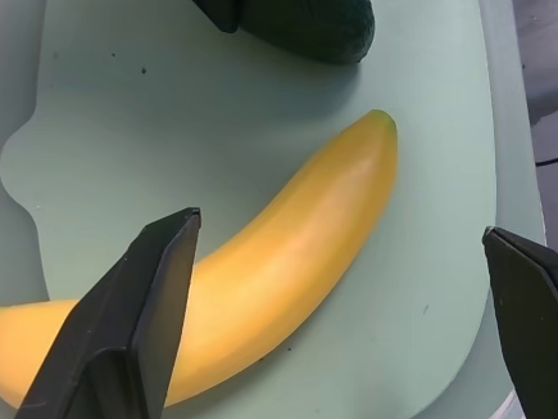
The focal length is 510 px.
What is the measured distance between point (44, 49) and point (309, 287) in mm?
140

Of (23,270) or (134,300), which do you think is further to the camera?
(23,270)

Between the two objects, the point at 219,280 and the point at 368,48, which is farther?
the point at 368,48

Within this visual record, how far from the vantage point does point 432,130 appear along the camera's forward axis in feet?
0.665

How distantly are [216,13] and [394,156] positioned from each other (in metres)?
0.084

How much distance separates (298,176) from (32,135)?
3.98 inches

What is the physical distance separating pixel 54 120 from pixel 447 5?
16.8 cm

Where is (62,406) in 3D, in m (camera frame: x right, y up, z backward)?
(-0.030, -0.027, -0.070)

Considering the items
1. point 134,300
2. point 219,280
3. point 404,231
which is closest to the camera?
point 134,300

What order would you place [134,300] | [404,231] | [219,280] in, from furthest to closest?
[404,231] > [219,280] > [134,300]

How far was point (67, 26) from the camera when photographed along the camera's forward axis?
0.668ft

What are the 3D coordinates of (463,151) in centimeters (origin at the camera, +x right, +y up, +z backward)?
(7.4, 2.3, -20.1)

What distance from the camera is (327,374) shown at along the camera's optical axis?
180 millimetres

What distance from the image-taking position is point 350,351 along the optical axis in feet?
0.598

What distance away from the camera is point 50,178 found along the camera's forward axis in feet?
0.620

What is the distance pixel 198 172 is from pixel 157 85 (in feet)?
0.129

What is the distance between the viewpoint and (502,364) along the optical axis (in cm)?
18.6

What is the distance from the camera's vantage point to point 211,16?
0.628 feet

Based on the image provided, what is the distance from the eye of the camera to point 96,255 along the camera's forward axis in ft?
0.602

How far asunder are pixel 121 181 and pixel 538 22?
0.383 meters

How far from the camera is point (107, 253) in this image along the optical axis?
0.184 meters

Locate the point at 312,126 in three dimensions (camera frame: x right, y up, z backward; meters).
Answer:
(0.013, 0.033, -0.200)
